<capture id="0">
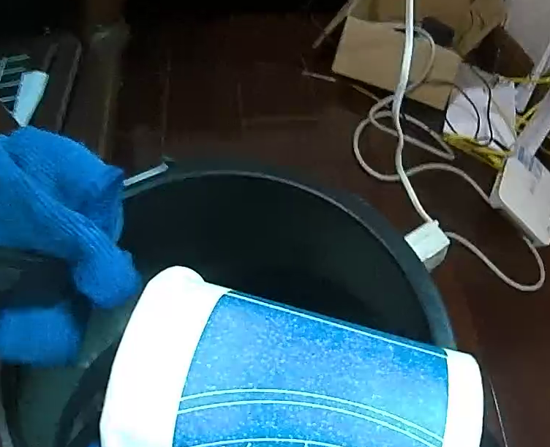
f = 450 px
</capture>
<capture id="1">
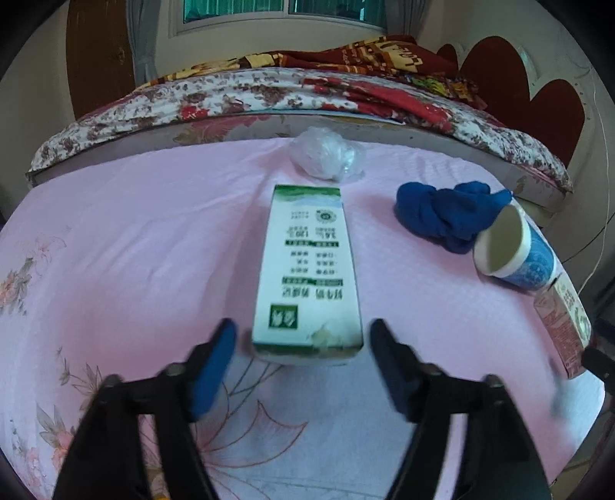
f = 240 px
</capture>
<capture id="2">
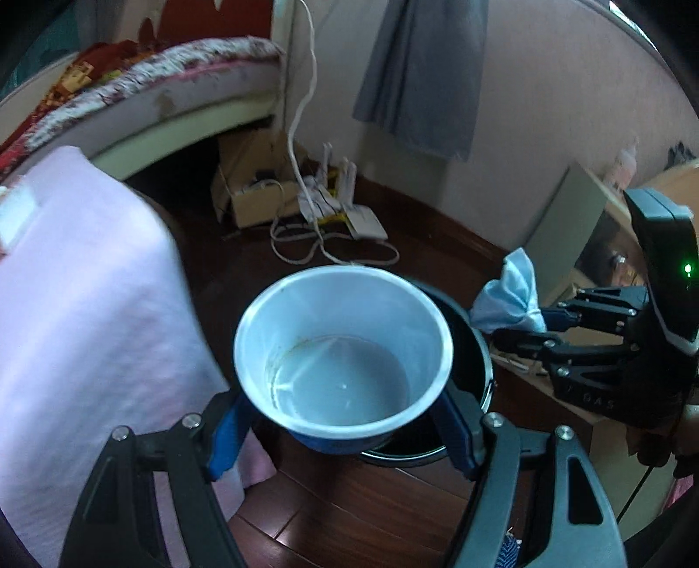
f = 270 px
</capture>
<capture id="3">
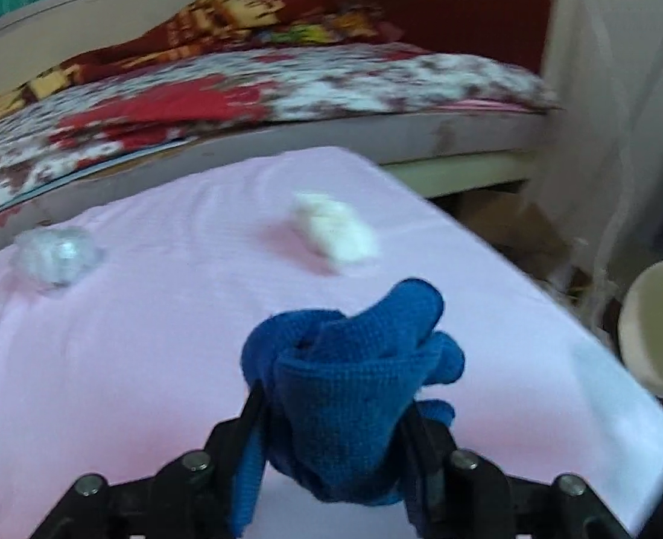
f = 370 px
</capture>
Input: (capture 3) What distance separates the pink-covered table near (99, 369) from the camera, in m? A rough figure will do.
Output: 0.22 m
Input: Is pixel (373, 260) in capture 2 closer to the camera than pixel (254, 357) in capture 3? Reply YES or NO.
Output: NO
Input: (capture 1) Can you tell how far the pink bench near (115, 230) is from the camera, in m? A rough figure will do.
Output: 0.19 m
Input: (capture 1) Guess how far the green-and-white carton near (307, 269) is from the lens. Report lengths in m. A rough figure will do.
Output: 0.13 m
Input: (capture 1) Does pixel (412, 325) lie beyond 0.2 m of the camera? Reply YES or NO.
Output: NO
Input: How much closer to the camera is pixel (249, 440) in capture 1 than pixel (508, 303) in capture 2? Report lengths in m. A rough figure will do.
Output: 0.06 m
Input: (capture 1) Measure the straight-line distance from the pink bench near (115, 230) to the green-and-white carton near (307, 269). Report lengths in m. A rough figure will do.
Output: 0.22 m
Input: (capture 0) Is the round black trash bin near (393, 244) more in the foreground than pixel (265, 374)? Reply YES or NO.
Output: NO
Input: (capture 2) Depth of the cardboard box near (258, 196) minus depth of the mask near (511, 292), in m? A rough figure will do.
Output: 0.54 m
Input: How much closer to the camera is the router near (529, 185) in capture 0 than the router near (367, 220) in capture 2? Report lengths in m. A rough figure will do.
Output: 0.19 m
